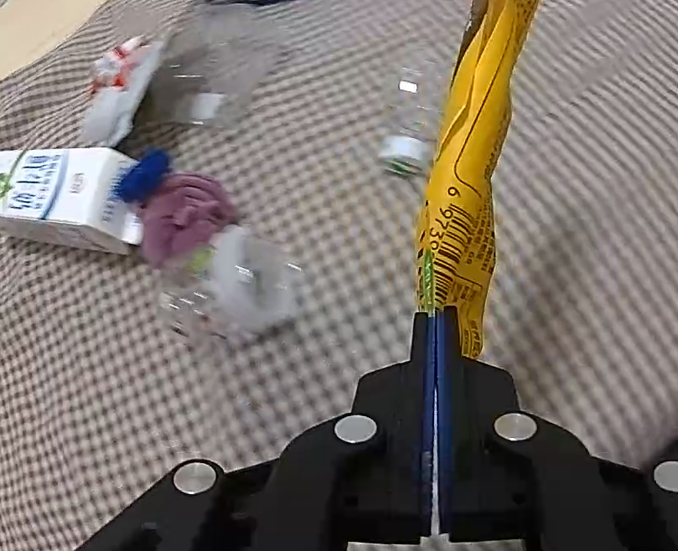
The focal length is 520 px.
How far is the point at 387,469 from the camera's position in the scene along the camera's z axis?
8.1 cm

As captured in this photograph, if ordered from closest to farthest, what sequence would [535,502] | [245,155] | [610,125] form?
1. [535,502]
2. [610,125]
3. [245,155]

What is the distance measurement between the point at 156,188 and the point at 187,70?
0.204 m

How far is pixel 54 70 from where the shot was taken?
576mm

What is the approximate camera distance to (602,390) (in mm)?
309

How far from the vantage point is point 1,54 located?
698 millimetres

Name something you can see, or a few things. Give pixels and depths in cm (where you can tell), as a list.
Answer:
- yellow snack bag [487, 105]
- checked blanket [649, 156]: 35.4 cm

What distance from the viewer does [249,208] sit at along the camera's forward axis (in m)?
0.427

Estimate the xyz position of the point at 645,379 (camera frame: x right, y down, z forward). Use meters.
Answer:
(0.203, 0.078, 0.303)

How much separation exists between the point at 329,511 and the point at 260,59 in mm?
504

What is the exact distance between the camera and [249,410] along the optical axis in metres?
0.363

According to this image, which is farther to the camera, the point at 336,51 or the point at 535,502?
the point at 336,51

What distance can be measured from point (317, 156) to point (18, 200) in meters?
0.290

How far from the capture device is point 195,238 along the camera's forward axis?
15.02 inches

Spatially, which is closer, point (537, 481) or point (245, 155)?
point (537, 481)

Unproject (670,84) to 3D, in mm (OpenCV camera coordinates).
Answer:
(296, -167, 371)

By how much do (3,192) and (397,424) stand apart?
490mm

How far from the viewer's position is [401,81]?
44.4 cm
